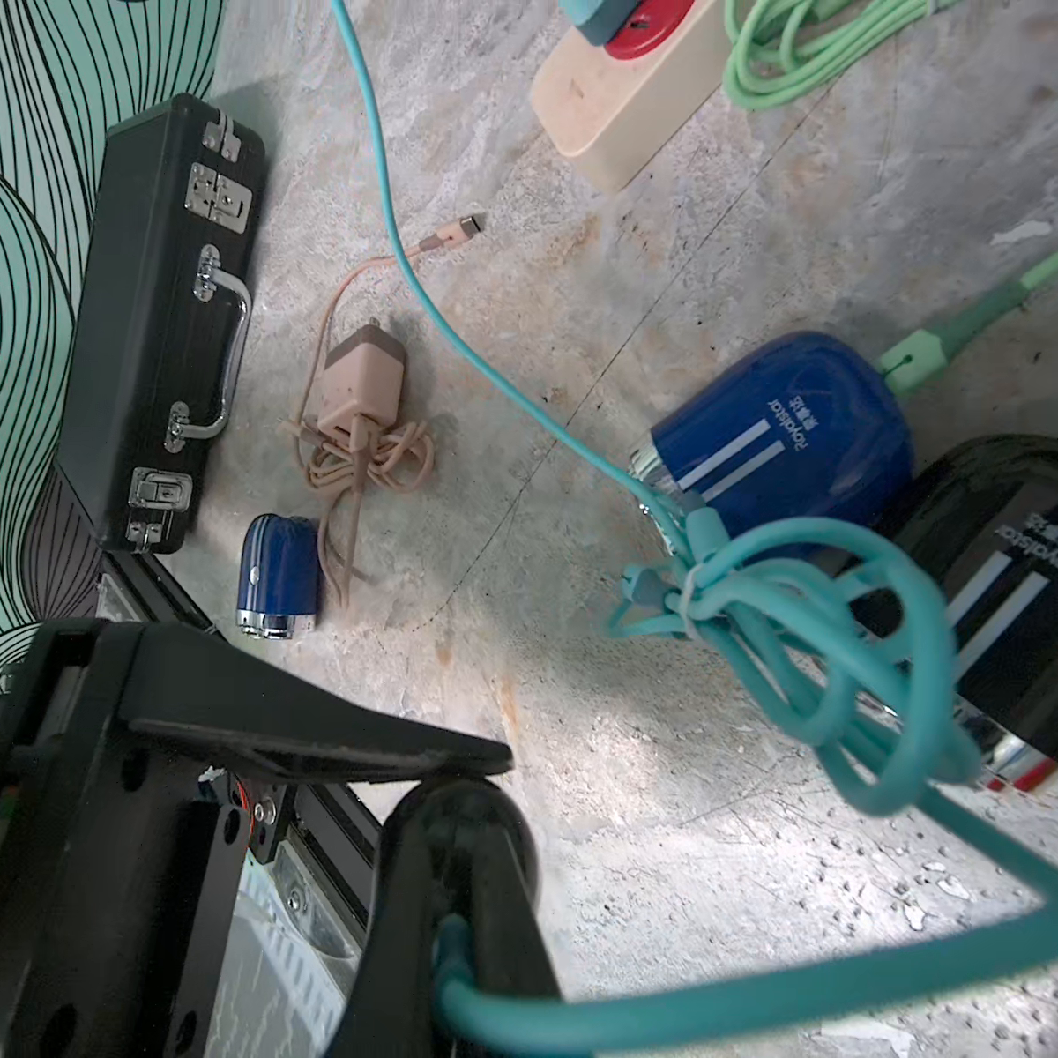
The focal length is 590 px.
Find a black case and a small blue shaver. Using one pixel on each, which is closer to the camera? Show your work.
Black case: pixel (172, 320), depth ~ 41.6 cm
Small blue shaver: pixel (275, 571), depth ~ 34.3 cm
Compare the depths: 34.3 < 41.6
Closer: small blue shaver
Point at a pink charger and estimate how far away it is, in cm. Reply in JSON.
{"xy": [363, 384], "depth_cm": 29.6}
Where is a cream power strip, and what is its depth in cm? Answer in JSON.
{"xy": [619, 100], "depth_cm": 20.7}
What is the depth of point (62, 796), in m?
0.105
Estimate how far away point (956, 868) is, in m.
0.153
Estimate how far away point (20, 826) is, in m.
0.104
